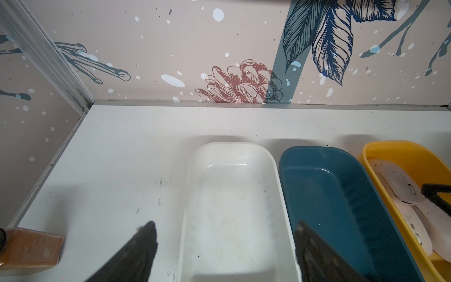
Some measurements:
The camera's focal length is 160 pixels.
- camera-to-white bin at x=195, y=155 distance: 30.0 centimeters
- the white bin at x=195, y=155 left/right of gripper: left
